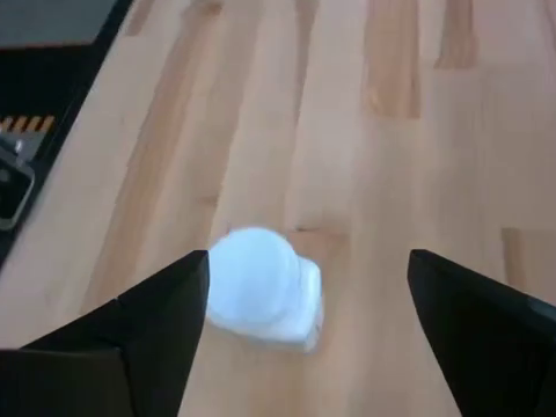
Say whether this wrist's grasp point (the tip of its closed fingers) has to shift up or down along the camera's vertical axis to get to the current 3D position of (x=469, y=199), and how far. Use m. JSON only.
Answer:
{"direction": "up", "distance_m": 0.024}

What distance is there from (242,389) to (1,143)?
0.228 meters

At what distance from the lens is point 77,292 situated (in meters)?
0.244

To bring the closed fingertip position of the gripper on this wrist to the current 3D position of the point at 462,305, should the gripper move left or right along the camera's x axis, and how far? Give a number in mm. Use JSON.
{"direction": "right", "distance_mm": 29}

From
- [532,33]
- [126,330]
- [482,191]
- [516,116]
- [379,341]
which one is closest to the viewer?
[126,330]

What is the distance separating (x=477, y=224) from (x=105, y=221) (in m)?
0.244

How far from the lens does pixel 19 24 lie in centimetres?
39.7

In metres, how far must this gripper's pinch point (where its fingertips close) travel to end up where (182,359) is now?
0.044

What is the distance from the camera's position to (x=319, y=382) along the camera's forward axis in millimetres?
199

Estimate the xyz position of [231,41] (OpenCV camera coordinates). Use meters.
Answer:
(-0.041, -0.148, 0.336)

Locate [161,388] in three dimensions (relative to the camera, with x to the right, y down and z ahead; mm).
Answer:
(-23, 35, 73)

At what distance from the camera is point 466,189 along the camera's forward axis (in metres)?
0.237

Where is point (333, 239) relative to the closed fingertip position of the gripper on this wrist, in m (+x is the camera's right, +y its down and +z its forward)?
(0.022, 0.000, 0.126)

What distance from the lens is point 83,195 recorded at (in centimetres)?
27.9

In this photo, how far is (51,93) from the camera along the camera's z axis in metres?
0.336

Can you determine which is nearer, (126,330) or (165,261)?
(126,330)

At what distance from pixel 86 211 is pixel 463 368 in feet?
0.860

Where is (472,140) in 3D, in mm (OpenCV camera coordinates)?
(131, -46, 253)

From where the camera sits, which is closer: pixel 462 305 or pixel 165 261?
pixel 462 305

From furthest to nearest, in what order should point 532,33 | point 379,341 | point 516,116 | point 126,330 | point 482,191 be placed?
1. point 532,33
2. point 516,116
3. point 482,191
4. point 379,341
5. point 126,330

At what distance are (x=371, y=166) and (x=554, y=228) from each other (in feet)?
0.371

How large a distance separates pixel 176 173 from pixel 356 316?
15.9 cm

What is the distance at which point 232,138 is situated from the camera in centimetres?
28.4

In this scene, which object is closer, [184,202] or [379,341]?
[379,341]

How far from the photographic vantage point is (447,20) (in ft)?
1.012

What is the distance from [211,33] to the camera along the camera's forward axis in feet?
1.131

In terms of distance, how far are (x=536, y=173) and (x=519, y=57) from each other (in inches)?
4.06
